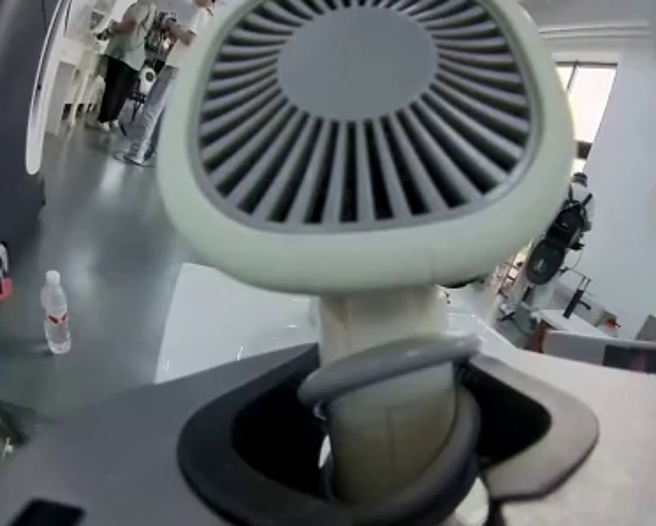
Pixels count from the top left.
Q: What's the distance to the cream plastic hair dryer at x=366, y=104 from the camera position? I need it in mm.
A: 61
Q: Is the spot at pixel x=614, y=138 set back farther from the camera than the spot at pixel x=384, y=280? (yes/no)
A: yes
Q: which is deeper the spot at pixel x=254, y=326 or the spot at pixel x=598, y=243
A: spot at pixel x=598, y=243
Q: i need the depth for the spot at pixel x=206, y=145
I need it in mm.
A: 72
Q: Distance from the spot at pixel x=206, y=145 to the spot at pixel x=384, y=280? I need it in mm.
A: 63
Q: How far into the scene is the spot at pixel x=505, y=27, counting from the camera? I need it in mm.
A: 48
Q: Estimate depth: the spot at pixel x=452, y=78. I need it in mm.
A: 55
